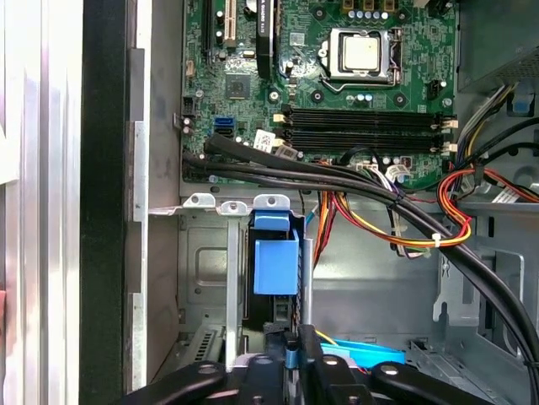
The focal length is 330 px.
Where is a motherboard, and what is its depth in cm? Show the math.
Location: (306, 80)
Opposite edges: (183, 93), (452, 93)
Apparent size = 452 - 183 = 269 px
Actual size ≈ 24.6 cm
Depth = focal length × actual size / apparent size = 330 × 24.6 / 269 = 30.2 cm
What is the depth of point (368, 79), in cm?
29.7
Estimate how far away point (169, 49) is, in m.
0.256
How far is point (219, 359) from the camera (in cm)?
25.6
